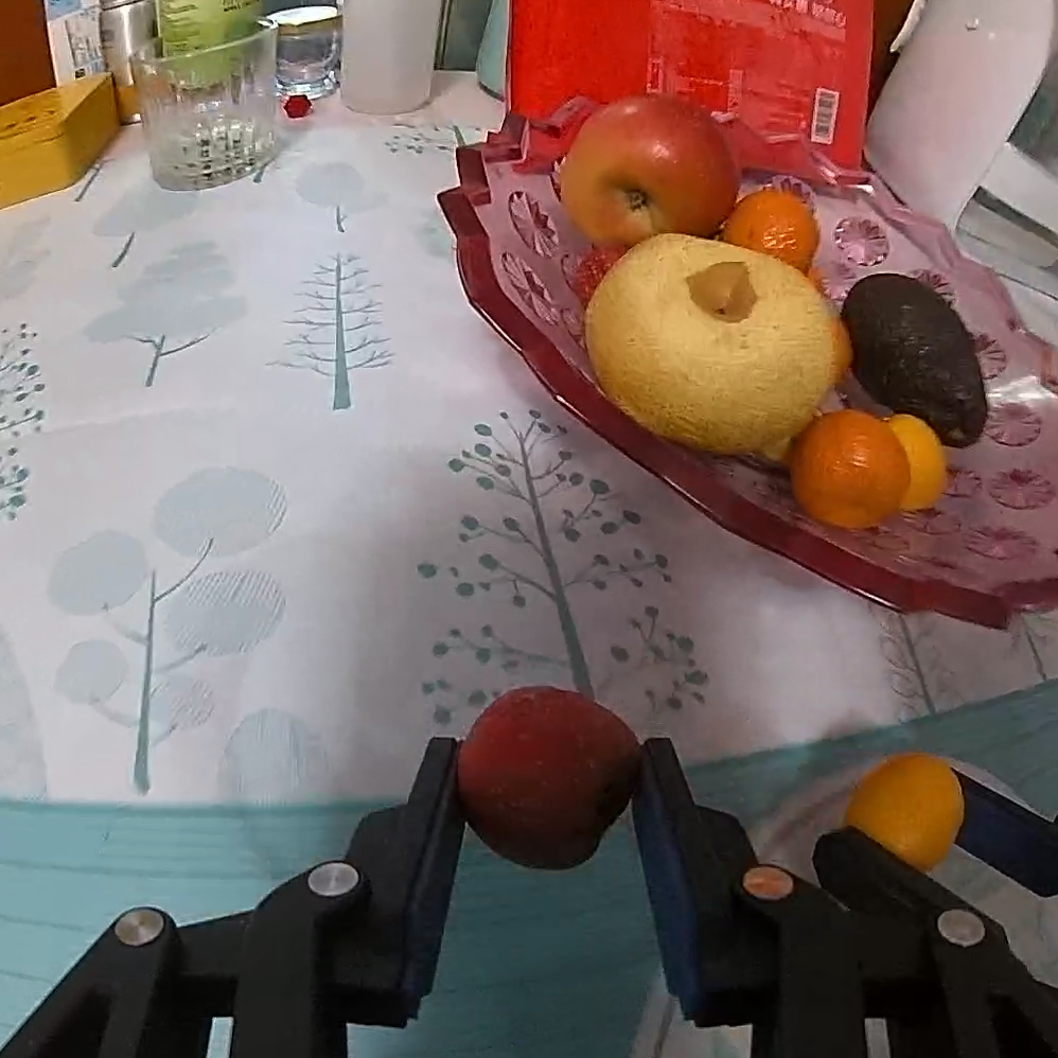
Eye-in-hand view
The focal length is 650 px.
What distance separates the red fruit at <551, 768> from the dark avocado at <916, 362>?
21.9 centimeters or so.
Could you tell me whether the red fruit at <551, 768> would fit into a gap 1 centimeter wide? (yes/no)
no
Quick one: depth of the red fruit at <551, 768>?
Roughly 10.3 centimeters.
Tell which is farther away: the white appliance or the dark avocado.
The white appliance is farther.
